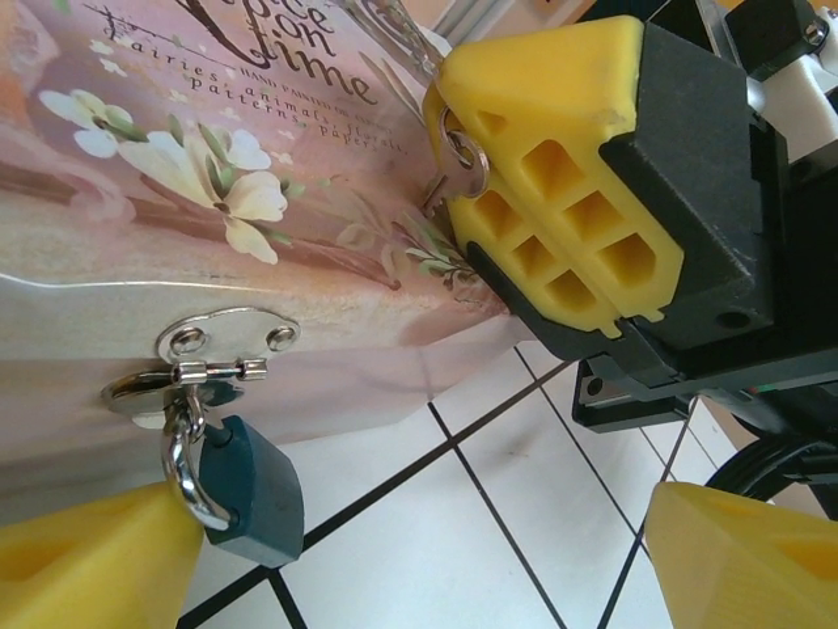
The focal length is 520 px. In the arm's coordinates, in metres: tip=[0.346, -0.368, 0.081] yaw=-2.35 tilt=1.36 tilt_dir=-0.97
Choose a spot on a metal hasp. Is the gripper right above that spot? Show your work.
Metal hasp: pixel (223, 343)
Going straight down, the gripper lands at: (237, 607)
Gap right in the image ~ -0.044 m
Gap up in the image ~ 0.011 m
Image right, in the arm's axes = (cos(yaw), sin(yaw)) = (cos(-2.35), sin(-2.35)) = (-0.703, -0.711)
Image up, in the arm's axes = (-sin(yaw), cos(yaw)) = (0.711, -0.703)
Move = gap right * image right + gap up * image up = -0.044 * (-0.703, -0.711) + 0.011 * (0.711, -0.703) = (0.039, 0.024) m
New position = tip + move = (0.346, -0.368) + (0.039, 0.024) = (0.385, -0.344) m
Length of the move = sqrt(0.039**2 + 0.024**2) = 0.046 m
Lined up (within 0.02 m)? 0.046 >= 0.02, so no
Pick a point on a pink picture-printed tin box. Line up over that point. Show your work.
Pink picture-printed tin box: pixel (262, 197)
Going straight down, the gripper lands at: (237, 607)
Gap right in the image ~ -0.050 m (measured in the arm's xy plane; from this camera angle, the point appears right of the landing spot)
Gap up in the image ~ 0.032 m
Image right, in the arm's axes = (cos(yaw), sin(yaw)) = (cos(-2.35), sin(-2.35)) = (-0.703, -0.711)
Image up, in the arm's axes = (-sin(yaw), cos(yaw)) = (0.711, -0.703)
Move = gap right * image right + gap up * image up = -0.050 * (-0.703, -0.711) + 0.032 * (0.711, -0.703) = (0.058, 0.013) m
New position = tip + move = (0.346, -0.368) + (0.058, 0.013) = (0.404, -0.355) m
Length of the move = sqrt(0.058**2 + 0.013**2) = 0.059 m
Lined up already (within 0.02 m)? 0.059 >= 0.02, so no
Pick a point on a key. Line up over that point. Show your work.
Key: pixel (440, 191)
Going straight down, the gripper lands at: (237, 607)
Gap right in the image ~ -0.016 m (measured in the arm's xy plane; from this camera angle, the point appears right of the landing spot)
Gap up in the image ~ 0.062 m
Image right, in the arm's axes = (cos(yaw), sin(yaw)) = (cos(-2.35), sin(-2.35)) = (-0.703, -0.711)
Image up, in the arm's axes = (-sin(yaw), cos(yaw)) = (0.711, -0.703)
Move = gap right * image right + gap up * image up = -0.016 * (-0.703, -0.711) + 0.062 * (0.711, -0.703) = (0.055, -0.032) m
New position = tip + move = (0.346, -0.368) + (0.055, -0.032) = (0.401, -0.400) m
Length of the move = sqrt(0.055**2 + (-0.032)**2) = 0.064 m
Lined up already (within 0.02 m)? 0.064 >= 0.02, so no
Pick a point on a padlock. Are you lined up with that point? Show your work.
Padlock: pixel (254, 493)
Going straight down, the gripper lands at: (237, 607)
Gap right in the image ~ -0.025 m (measured in the arm's xy plane; from this camera angle, the point appears right of the landing spot)
Gap up in the image ~ 0.000 m
Image right, in the arm's axes = (cos(yaw), sin(yaw)) = (cos(-2.35), sin(-2.35)) = (-0.703, -0.711)
Image up, in the arm's axes = (-sin(yaw), cos(yaw)) = (0.711, -0.703)
Move = gap right * image right + gap up * image up = -0.025 * (-0.703, -0.711) + 0.000 * (0.711, -0.703) = (0.018, 0.018) m
New position = tip + move = (0.346, -0.368) + (0.018, 0.018) = (0.364, -0.350) m
Length of the move = sqrt(0.018**2 + 0.018**2) = 0.025 m
Lined up (within 0.02 m)? 0.025 >= 0.02, so no
